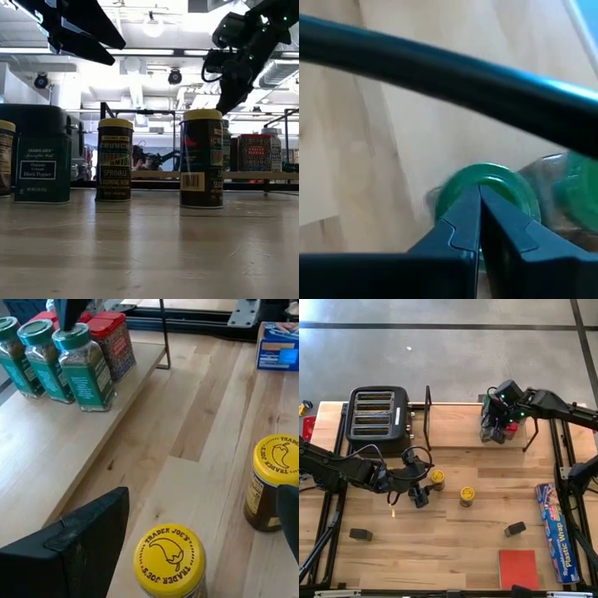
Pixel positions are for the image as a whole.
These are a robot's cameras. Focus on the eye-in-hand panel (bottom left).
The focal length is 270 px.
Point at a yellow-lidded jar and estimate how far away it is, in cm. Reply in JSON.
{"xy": [169, 561], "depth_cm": 17.5}
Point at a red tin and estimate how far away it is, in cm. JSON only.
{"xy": [111, 345], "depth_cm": 38.2}
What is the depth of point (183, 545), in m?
0.18
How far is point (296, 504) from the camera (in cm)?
9.0
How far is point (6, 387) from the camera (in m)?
2.18
